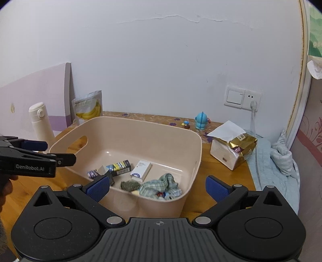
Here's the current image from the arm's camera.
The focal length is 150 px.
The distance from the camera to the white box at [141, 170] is 36.7 centimeters.
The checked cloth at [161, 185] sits 25.6 centimeters from the camera.
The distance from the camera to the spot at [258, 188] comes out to 40.3 centimeters.
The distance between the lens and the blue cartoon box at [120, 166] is 36.3 centimeters.
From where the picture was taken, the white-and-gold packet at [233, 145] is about 38.3 centimeters away.
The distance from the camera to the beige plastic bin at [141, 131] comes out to 37.9 centimeters.
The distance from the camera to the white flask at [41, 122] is 35.7 centimeters.
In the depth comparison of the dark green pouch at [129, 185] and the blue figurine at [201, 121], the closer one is the dark green pouch.
